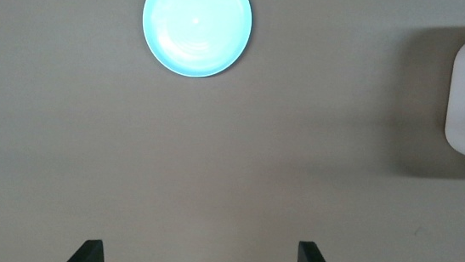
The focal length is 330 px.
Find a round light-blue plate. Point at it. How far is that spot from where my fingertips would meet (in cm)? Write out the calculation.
Where the fingertips would meet: pixel (200, 260), depth ≈ 16.4 cm
Round light-blue plate: pixel (197, 18), depth ≈ 56.6 cm
Ahead = object depth − fingertip depth = 56.6 − 16.4 = 40.2 cm
Right of the fingertips ≈ -3.0 cm
Down from the fingertips ≈ -26.4 cm
Distance = √(ahead² + right² + down²) = √(40.2² + (-3.0)² + (-26.4)²) = 48.2 cm
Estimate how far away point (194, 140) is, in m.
0.610
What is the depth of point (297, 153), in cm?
59.8
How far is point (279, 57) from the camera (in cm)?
57.1
